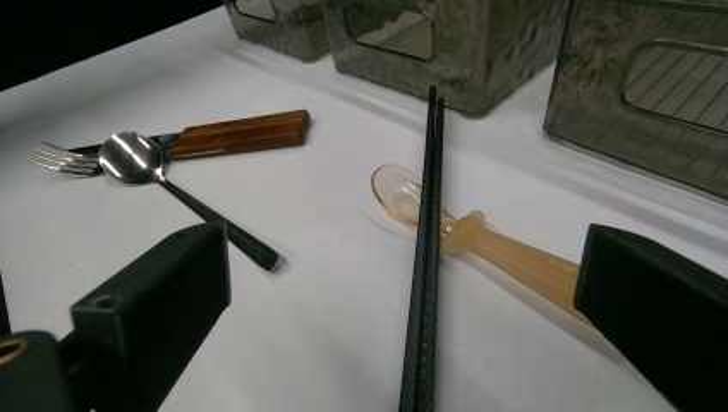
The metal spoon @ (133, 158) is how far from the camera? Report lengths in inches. Approximately 10.0 in.
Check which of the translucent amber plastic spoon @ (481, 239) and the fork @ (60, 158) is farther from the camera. The fork.
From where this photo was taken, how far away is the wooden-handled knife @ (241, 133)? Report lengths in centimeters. Approximately 26.1 cm.
